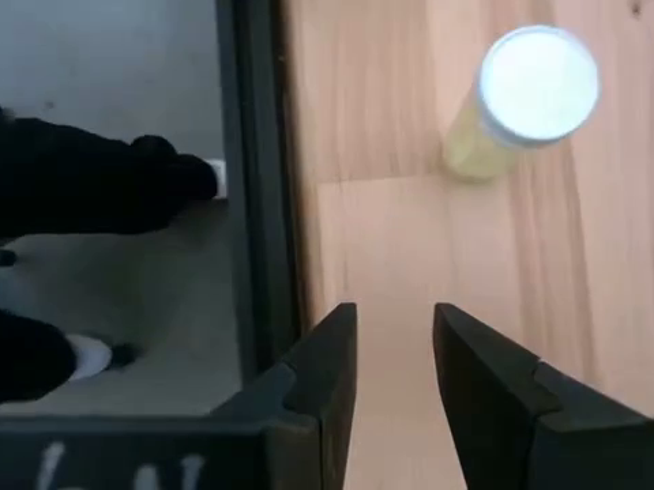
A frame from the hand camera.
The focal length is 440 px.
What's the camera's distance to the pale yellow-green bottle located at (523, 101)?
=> 94 millimetres.
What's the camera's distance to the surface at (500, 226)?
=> 154 millimetres.
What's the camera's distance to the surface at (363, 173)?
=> 160 millimetres.
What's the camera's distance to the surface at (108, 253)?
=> 746 millimetres.
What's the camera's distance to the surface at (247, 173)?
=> 162 millimetres.
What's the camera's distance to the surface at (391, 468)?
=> 153 millimetres.
